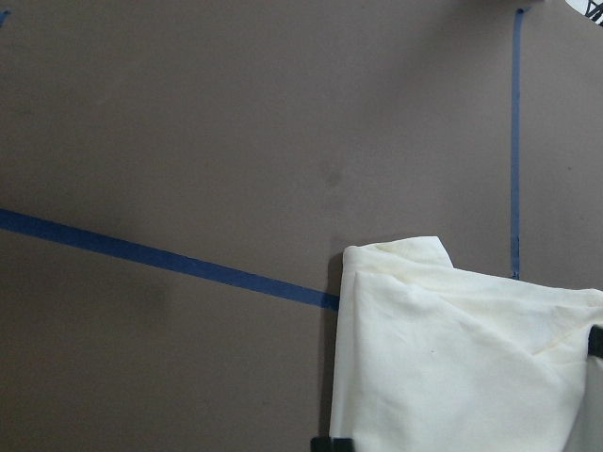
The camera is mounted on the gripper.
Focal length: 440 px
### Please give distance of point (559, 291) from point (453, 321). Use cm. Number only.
13.7

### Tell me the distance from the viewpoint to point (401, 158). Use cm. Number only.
34.0

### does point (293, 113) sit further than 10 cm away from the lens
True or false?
true

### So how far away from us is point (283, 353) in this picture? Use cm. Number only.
26.1

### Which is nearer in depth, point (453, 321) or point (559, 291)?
point (453, 321)

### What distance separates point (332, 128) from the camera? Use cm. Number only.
31.7

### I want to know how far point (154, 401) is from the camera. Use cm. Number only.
23.0

